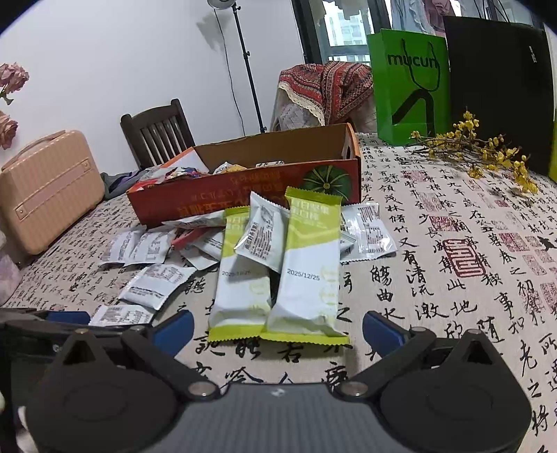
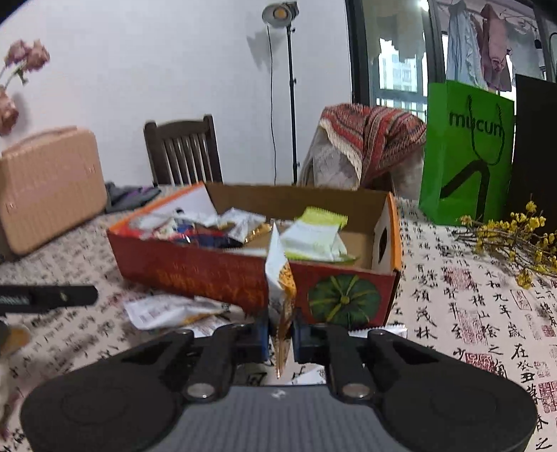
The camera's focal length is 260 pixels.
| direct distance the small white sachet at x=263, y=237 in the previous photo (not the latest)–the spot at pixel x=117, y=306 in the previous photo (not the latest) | 172 millimetres |
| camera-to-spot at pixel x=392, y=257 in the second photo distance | 204 millimetres |
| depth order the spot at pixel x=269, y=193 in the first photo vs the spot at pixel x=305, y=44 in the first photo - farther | The spot at pixel x=305, y=44 in the first photo |
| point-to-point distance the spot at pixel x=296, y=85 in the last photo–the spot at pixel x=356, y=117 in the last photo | 723 millimetres |
